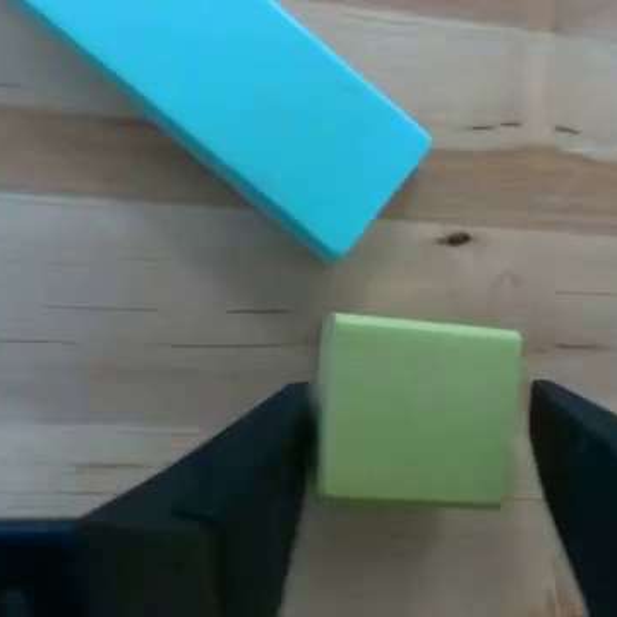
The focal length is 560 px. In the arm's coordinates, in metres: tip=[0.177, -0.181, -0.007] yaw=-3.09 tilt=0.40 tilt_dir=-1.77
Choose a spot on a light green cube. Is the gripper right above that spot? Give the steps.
Light green cube: at (419, 408)
Where the gripper would land: (428, 405)
Gap right in the picture: about -0.005 m
Gap up in the picture: about 0.002 m
Picture right, in the arm's axes = (cos(yaw), sin(yaw)) = (cos(-3.09), sin(-3.09)) = (-0.999, -0.052)
Picture up, in the arm's axes = (-sin(yaw), cos(yaw)) = (0.052, -0.999)
Move = gap right * picture right + gap up * picture up = -0.005 * (-0.999, -0.052) + 0.002 * (0.052, -0.999) = (0.005, -0.002) m
Target = tip + move = (0.177, -0.181) + (0.005, -0.002) = (0.182, -0.183) m
Length of the move = sqrt(0.005^2 + (-0.002)^2) = 0.005 m
Lined up (within 0.02 m)? 0.005 < 0.02, so yes
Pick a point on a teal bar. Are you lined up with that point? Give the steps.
Teal bar: at (227, 103)
Where the gripper would land: (428, 405)
Gap right in the picture: about -0.038 m
Gap up in the picture: about 0.055 m
Picture right, in the arm's axes = (cos(yaw), sin(yaw)) = (cos(-3.09), sin(-3.09)) = (-0.999, -0.052)
Picture up, in the arm's axes = (-sin(yaw), cos(yaw)) = (0.052, -0.999)
Move = gap right * picture right + gap up * picture up = -0.038 * (-0.999, -0.052) + 0.055 * (0.052, -0.999) = (0.041, -0.053) m
Target = tip + move = (0.177, -0.181) + (0.041, -0.053) = (0.218, -0.234) m
Length of the move = sqrt(0.041^2 + (-0.053)^2) = 0.067 m
Lined up (within 0.02 m)? 0.067 >= 0.02, so no
